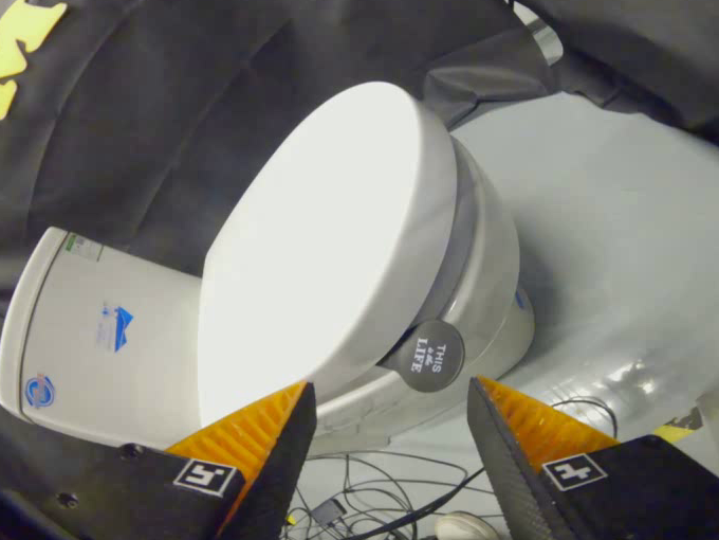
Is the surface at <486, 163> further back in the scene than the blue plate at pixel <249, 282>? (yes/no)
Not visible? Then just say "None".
None

